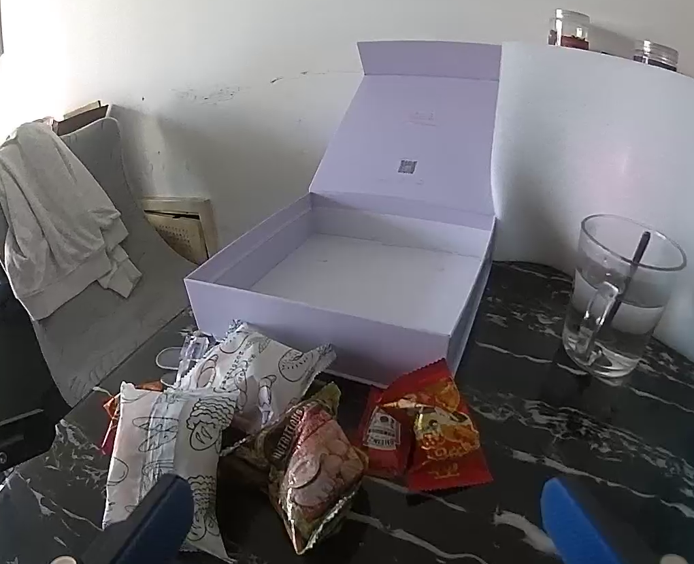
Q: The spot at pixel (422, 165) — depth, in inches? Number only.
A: 18.4
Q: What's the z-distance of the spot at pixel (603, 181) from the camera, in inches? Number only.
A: 13.5
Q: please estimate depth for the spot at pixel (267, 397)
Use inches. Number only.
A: 9.6
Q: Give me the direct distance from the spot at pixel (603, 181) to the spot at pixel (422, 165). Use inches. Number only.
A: 8.0
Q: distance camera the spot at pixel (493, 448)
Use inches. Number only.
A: 9.5
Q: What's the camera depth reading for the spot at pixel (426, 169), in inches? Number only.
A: 18.3
